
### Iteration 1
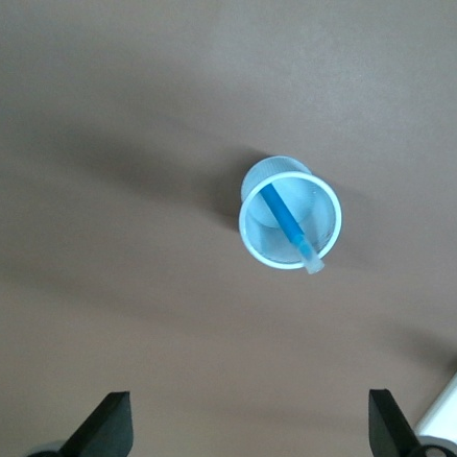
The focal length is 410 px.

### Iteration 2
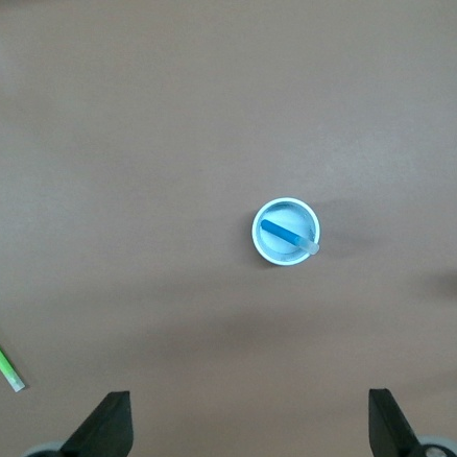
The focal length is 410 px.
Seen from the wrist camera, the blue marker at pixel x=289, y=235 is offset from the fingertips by 33mm to the right.
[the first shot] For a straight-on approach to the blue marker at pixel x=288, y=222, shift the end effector 23mm to the right and 62mm up.
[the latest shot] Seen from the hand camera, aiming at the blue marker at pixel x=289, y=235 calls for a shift up.
